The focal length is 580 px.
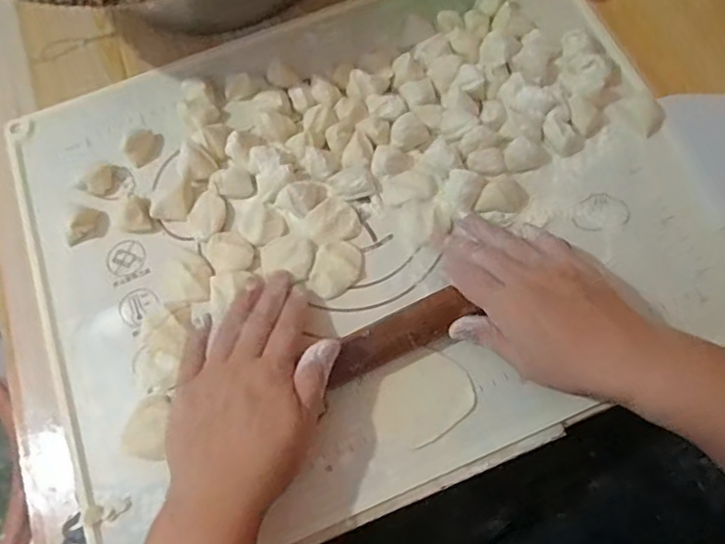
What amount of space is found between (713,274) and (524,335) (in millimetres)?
168

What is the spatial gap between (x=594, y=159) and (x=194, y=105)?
0.324 meters

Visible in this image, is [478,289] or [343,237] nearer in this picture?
[478,289]

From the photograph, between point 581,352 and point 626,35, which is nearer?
point 581,352

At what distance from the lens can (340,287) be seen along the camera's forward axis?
1.392 feet

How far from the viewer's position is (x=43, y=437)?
1.365 ft

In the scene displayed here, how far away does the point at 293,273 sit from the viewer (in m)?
0.432

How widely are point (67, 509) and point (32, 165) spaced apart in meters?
0.278

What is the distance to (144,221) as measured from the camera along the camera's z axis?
0.461 m

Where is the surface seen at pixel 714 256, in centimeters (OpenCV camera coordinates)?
(25.8, -1.1, 40.2)

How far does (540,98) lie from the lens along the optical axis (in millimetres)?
445

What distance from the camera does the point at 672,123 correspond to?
17.51 inches

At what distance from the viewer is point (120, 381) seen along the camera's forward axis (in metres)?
0.427

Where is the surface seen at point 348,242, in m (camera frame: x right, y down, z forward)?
(-0.009, -0.022, 0.439)

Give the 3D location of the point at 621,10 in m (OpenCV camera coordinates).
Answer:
(0.234, -0.234, 0.503)

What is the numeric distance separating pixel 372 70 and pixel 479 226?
0.174 metres

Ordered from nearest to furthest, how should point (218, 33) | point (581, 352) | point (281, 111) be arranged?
point (581, 352), point (281, 111), point (218, 33)

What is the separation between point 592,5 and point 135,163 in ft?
1.371

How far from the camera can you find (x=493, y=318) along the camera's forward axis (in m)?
0.364

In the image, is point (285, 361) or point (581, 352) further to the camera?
point (285, 361)

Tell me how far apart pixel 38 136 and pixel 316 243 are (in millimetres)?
265

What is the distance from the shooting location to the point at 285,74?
49.1 centimetres

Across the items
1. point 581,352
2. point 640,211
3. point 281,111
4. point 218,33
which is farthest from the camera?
point 218,33
